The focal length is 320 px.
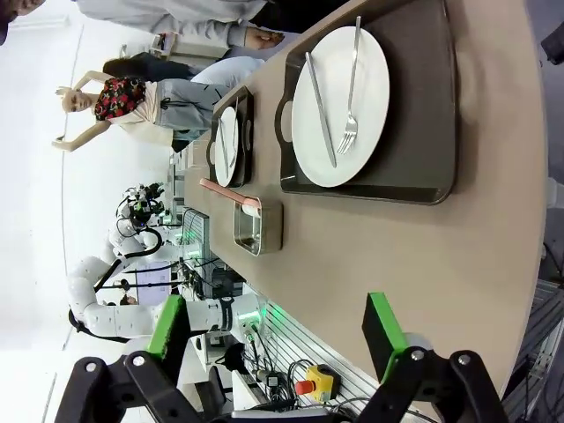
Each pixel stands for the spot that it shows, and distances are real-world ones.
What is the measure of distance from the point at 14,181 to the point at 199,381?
3.664 meters

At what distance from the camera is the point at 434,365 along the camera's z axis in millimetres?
90

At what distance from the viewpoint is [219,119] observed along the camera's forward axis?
1.064 m

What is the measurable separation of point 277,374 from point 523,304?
3.099 ft

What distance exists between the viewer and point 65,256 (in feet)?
12.451

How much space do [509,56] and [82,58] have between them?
504.1 centimetres

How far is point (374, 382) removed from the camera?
61.6 cm

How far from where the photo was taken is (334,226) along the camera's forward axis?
1.691 ft

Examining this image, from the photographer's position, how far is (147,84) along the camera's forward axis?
1686mm

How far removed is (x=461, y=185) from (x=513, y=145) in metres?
0.075

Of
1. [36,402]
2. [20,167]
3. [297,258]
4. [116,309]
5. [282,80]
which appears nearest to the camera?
[297,258]

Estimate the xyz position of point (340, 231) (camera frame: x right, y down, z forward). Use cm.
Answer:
(9.1, 2.3, 50.2)

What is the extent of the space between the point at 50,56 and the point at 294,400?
5.071m

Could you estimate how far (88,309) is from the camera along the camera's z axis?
915mm

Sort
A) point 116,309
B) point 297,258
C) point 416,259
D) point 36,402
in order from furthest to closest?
1. point 36,402
2. point 116,309
3. point 297,258
4. point 416,259

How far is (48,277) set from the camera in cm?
366.2

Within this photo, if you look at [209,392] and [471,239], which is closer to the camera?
[471,239]

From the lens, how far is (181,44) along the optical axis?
384.4 centimetres

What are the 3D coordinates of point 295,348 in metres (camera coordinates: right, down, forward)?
(0.039, 0.408, 0.935)

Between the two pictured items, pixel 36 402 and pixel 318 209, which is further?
pixel 36 402

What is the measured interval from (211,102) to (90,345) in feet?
12.349

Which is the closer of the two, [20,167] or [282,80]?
[282,80]

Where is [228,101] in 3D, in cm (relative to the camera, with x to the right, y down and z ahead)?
(-17.3, -36.6, 96.7)
